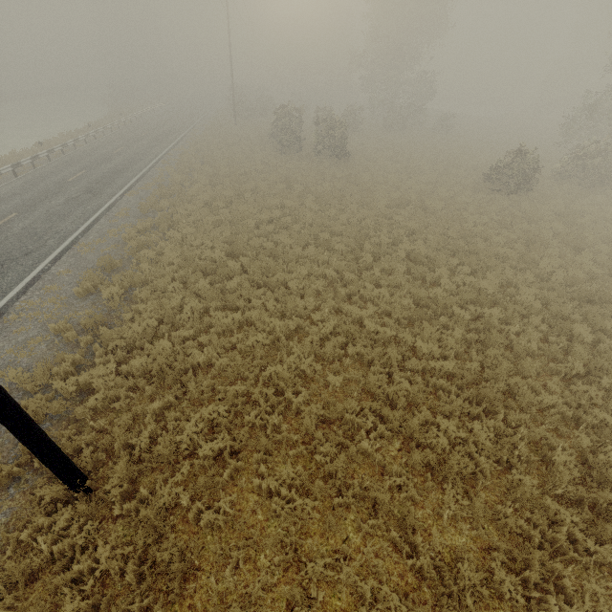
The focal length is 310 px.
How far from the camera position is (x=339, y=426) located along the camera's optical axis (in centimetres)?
707

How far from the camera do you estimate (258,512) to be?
5695 millimetres

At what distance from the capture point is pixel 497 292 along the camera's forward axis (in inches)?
446

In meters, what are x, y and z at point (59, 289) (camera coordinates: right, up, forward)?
(-8.53, 0.58, 10.60)

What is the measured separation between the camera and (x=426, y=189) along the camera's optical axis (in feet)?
64.6

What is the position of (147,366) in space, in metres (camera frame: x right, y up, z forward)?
(-4.15, -1.59, 8.02)

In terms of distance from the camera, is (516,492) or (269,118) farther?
(269,118)

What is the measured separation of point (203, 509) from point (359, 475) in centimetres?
301

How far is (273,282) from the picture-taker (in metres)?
10.8

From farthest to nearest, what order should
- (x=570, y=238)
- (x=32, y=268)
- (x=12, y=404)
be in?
1. (x=570, y=238)
2. (x=32, y=268)
3. (x=12, y=404)

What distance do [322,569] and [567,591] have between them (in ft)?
12.8

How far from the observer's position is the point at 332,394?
776cm

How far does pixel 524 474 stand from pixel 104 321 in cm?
1145

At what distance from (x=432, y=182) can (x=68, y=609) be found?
2427 cm

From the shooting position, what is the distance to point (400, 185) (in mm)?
20062

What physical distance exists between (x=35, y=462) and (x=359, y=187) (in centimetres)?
1934

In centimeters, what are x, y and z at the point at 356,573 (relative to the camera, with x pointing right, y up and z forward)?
(83, -441, 505)

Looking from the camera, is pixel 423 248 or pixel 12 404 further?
pixel 423 248

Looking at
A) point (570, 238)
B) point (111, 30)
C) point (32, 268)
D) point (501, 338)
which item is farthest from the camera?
point (111, 30)

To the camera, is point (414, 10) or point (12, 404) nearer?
point (12, 404)

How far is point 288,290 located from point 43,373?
6973mm
